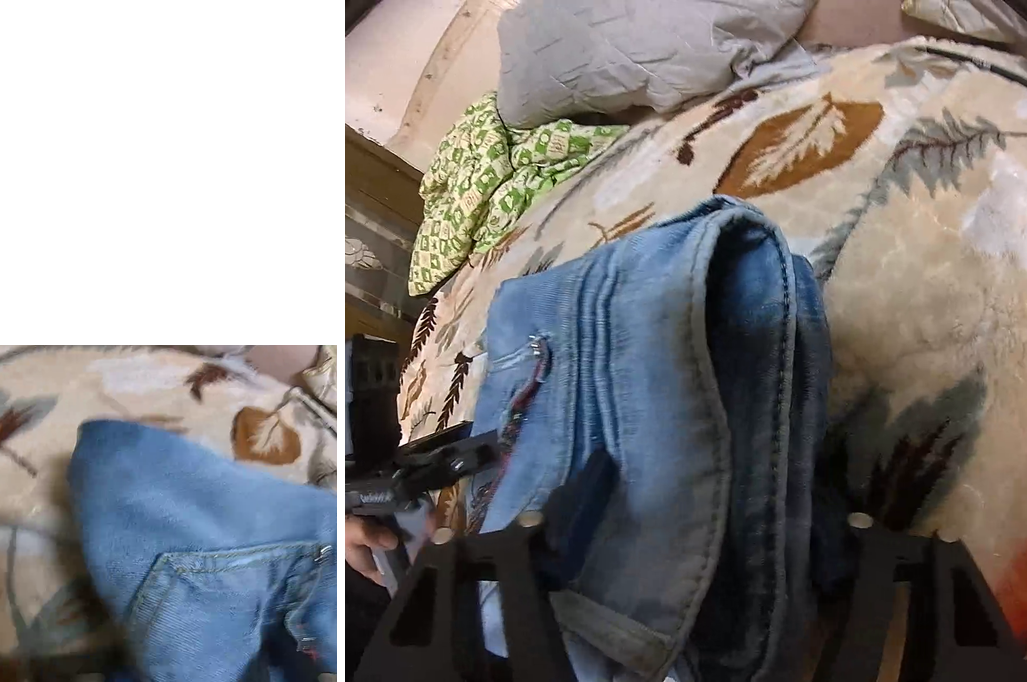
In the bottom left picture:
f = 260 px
Can you tell me whether point (315, 445) or the jeans at (209, 545) is closer to the camera? The jeans at (209, 545).
What's the range from the camera to point (104, 366) (inches)? Say it as you would aloud. Nine inches.
point (209, 447) vs point (206, 537), which is further away Point (209, 447).
What's the z-distance of point (299, 409) from the camera (inches)? Say it as you would aloud. Seventeen inches.
Please compute the straight-line distance between the jeans at (209, 545) and point (209, 447). [inches] Say it as you would aloud. Six inches.
How much distance separates the camera from point (22, 409) (inches)? Say it as you would aloud. Seven inches.
How much distance separates the camera from point (45, 679) (inches)? Say it as you would aloud. Three inches.
